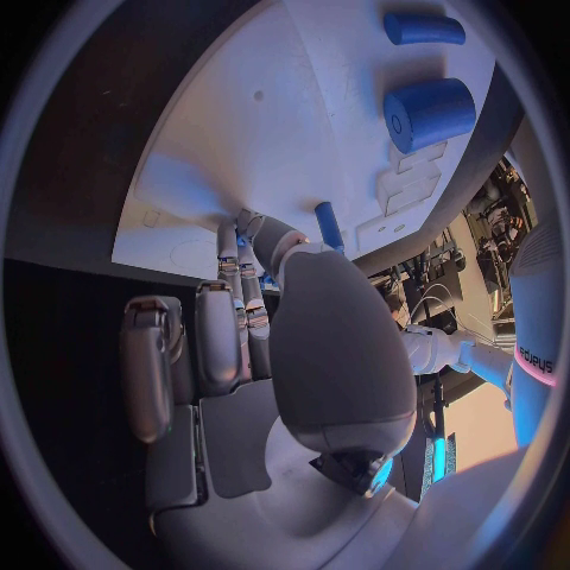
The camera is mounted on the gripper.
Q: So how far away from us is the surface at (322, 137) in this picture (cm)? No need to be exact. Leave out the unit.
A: 9
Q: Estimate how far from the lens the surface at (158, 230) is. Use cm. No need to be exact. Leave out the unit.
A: 12
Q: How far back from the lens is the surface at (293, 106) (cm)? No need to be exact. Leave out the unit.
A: 7
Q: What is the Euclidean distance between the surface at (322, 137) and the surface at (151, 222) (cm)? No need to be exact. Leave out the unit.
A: 15
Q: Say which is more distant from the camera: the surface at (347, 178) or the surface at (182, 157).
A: surface at (347, 178)
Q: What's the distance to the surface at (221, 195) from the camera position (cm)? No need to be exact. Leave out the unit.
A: 11
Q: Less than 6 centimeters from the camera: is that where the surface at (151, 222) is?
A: no
